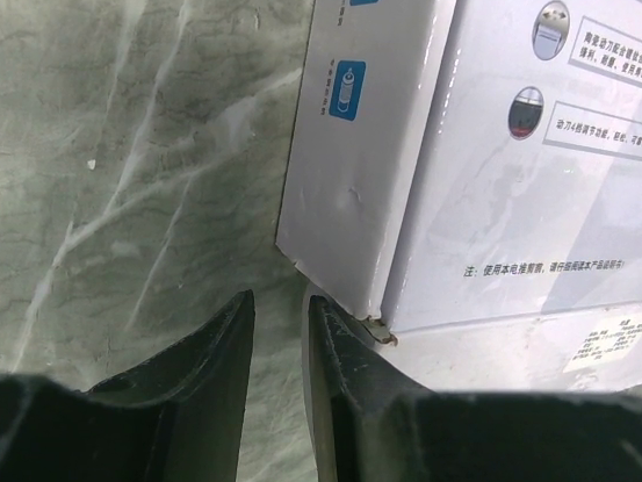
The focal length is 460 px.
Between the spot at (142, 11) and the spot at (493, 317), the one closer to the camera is the spot at (142, 11).
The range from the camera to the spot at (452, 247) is 13 centimetres.
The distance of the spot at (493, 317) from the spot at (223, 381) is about 9 centimetres.
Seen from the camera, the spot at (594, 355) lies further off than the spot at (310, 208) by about 6 centimetres.
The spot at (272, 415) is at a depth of 21 centimetres.
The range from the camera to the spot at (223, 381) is 10 centimetres.
